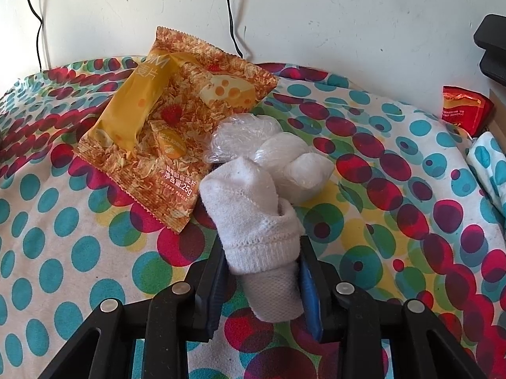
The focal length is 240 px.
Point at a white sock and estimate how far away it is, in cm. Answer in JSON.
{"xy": [258, 227], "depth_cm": 9.5}
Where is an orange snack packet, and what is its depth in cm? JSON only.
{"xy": [149, 140], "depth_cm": 13.8}
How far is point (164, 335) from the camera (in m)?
0.055
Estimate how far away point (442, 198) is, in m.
0.152
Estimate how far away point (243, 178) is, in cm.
10.6
